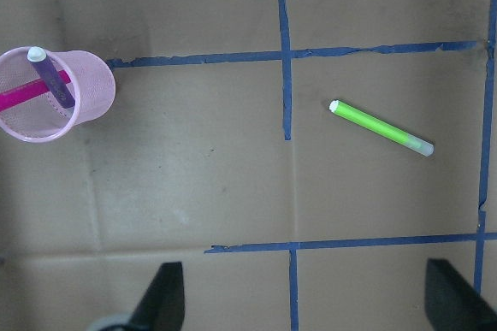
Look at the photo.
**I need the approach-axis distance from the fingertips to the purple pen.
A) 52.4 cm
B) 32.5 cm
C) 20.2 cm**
C

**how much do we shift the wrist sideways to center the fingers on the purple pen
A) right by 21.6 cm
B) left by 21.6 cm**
B

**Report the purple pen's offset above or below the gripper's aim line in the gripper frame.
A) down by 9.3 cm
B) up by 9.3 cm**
B

